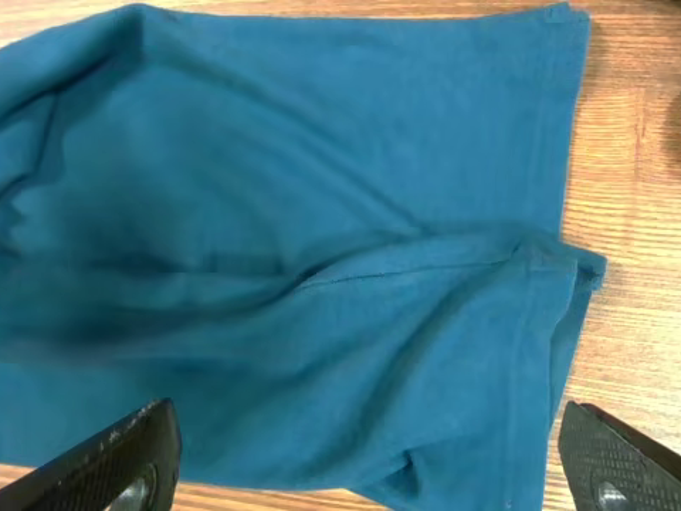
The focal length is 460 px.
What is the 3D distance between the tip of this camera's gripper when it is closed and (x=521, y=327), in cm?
16.4

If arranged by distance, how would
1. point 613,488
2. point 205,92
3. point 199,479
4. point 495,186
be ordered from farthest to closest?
point 205,92 → point 199,479 → point 495,186 → point 613,488

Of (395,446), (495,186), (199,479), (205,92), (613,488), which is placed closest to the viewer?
(613,488)

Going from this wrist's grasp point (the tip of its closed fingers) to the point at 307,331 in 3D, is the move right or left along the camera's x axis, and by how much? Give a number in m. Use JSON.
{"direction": "left", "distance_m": 0.027}

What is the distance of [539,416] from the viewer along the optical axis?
241 mm

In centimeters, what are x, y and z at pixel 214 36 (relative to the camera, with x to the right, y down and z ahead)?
(-8.4, -14.9, 31.9)

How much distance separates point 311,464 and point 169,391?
0.103 metres

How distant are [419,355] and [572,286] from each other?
0.285 ft

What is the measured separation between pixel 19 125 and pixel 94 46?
7.9 centimetres

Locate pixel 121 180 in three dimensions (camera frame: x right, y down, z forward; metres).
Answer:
(-0.150, -0.051, 0.329)

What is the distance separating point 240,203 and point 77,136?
0.441 ft

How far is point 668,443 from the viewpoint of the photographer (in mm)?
237

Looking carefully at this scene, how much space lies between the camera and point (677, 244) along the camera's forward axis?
24.2 centimetres

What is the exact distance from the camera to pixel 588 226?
255 mm

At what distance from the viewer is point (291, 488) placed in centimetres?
26.9

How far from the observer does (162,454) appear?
0.089 metres

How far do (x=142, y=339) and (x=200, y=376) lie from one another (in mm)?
42

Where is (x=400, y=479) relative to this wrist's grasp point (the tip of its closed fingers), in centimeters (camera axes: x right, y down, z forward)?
(2.6, 9.0, 15.9)

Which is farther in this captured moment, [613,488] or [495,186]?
[495,186]

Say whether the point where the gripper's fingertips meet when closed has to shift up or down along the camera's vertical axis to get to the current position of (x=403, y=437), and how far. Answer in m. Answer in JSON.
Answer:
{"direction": "down", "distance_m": 0.062}

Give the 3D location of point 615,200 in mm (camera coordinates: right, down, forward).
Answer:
(159, -32, 252)

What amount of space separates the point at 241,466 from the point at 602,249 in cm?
24.8

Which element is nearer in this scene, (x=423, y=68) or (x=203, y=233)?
(x=423, y=68)

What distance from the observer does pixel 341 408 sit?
266 mm

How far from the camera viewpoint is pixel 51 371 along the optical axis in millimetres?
320

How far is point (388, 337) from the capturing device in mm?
265
